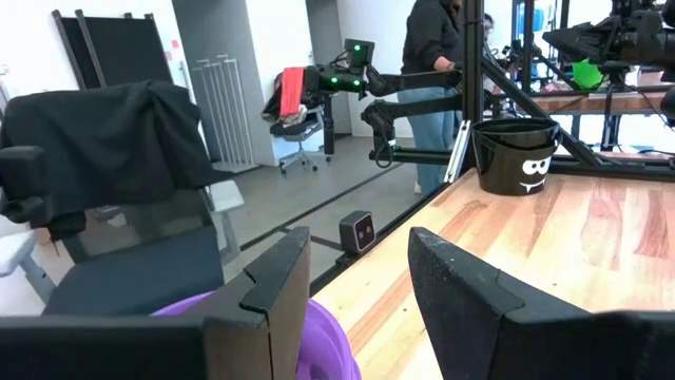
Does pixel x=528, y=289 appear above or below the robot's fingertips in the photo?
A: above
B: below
B: below
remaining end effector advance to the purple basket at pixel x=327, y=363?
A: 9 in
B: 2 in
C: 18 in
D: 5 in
B: 2 in
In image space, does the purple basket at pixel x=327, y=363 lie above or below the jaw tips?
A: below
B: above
A: below
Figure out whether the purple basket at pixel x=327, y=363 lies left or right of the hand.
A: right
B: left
B: left
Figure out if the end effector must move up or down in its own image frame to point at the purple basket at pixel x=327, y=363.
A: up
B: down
B: down
